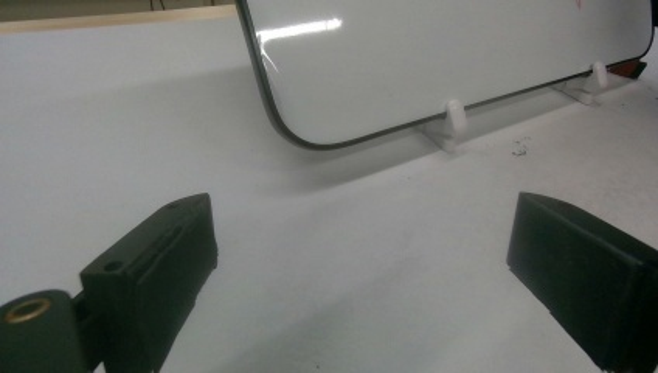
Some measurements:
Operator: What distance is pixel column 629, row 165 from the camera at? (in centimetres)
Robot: 26.5cm
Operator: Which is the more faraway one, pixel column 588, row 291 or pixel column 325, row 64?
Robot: pixel column 325, row 64
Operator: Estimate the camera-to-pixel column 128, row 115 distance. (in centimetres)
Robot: 25.0cm
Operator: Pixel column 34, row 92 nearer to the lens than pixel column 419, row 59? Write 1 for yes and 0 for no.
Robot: 0
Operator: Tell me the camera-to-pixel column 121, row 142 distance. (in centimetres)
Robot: 23.0cm
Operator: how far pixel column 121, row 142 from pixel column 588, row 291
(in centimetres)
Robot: 26.0cm
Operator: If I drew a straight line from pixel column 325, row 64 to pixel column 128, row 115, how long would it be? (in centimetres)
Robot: 16.0cm
